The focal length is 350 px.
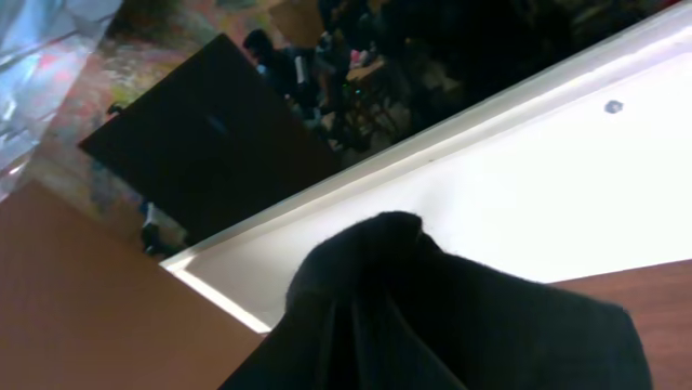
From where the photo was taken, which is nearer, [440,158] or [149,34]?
[440,158]

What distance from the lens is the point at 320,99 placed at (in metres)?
2.499

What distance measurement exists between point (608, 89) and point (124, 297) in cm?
105.7

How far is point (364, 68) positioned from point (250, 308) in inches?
74.70

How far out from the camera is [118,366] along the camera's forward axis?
809mm

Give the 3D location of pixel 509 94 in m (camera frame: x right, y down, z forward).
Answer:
(0.219, -0.129, 0.458)

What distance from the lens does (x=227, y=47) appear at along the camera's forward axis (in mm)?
1473

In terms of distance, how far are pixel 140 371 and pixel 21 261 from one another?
1.177 ft

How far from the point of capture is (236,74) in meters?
1.462

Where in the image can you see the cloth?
[454, 315]

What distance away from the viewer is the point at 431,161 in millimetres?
546

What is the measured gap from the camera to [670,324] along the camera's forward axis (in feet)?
1.704

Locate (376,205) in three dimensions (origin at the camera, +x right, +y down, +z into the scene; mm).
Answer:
(62, 21, 639)

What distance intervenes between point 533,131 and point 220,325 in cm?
98.2

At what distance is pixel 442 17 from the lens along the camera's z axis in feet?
5.446

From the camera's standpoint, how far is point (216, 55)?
1411 mm

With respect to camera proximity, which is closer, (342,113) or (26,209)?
(26,209)

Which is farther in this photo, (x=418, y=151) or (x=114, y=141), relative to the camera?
(x=114, y=141)
